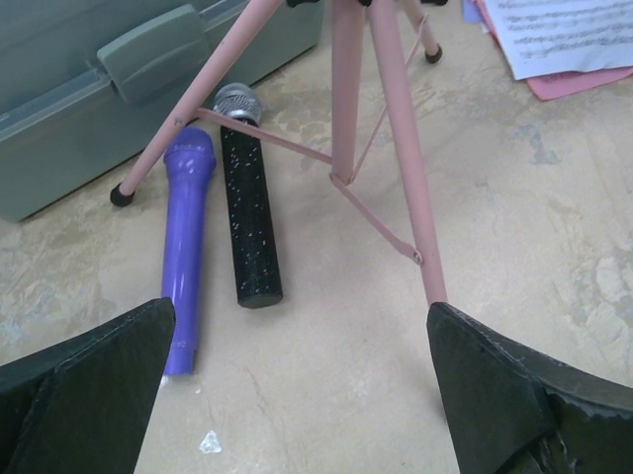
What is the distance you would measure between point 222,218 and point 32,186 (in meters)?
0.17

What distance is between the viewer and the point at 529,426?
0.08 metres

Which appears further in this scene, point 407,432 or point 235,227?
point 235,227

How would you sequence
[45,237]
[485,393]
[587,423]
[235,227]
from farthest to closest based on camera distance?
[45,237], [235,227], [485,393], [587,423]

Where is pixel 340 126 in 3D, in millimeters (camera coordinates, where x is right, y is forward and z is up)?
(18, 320, 83)

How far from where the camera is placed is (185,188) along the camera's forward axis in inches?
15.55

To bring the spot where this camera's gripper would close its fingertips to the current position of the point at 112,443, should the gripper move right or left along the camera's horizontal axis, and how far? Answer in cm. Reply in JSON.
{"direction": "left", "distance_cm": 4.5}

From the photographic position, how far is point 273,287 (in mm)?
358

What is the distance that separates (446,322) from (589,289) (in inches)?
12.98

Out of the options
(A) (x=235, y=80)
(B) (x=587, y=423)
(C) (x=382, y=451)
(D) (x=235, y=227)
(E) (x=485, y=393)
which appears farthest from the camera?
(A) (x=235, y=80)

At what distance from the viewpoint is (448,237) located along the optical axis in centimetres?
40.6

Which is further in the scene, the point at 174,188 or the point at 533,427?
the point at 174,188

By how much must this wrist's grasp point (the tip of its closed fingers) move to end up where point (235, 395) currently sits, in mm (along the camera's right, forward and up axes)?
(-61, 202, -106)

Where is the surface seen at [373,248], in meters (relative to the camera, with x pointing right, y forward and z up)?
(0.054, 0.403, -0.011)

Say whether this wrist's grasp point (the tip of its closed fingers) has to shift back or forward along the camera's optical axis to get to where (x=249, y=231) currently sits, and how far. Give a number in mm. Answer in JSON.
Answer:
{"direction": "forward", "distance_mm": 227}

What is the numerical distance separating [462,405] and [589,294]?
33.8 cm

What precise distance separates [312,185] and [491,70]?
0.26m

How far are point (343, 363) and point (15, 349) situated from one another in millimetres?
287

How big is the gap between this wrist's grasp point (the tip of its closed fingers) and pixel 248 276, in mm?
217

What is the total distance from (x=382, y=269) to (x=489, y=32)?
1.141 ft

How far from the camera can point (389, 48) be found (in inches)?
8.37

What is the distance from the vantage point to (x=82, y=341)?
102 millimetres

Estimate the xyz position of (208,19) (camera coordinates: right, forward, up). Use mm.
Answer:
(-96, 377, 193)

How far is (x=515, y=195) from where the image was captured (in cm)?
42.4

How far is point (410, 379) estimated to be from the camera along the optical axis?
0.35 m

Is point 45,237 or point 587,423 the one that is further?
point 45,237

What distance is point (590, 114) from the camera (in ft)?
1.52
